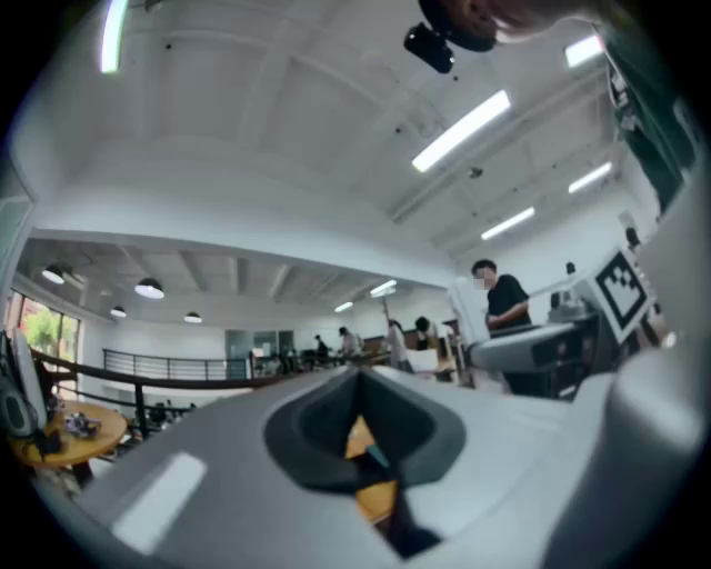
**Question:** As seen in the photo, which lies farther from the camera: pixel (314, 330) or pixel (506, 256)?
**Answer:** Pixel (314, 330)

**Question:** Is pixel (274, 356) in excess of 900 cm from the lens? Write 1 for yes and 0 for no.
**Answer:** 0

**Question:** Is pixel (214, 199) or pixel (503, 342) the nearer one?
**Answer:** Pixel (503, 342)

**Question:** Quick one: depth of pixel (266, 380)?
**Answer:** 118 cm

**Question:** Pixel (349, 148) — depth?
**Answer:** 203 cm

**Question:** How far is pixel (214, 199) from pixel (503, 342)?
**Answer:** 223 cm

